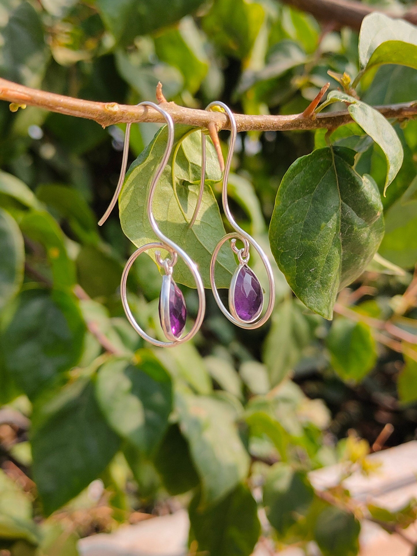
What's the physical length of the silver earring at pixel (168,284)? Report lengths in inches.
1.9 in
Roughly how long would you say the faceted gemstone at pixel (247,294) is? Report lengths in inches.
0.5 in
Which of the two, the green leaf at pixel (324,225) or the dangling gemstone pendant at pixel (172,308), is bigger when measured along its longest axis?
The green leaf
